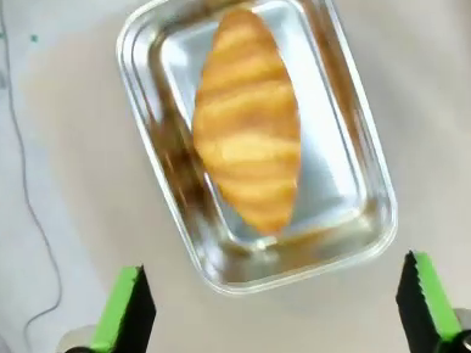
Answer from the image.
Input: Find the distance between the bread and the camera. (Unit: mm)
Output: Around 251 mm.
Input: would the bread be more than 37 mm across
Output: Yes.
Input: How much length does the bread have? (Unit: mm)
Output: Around 132 mm.
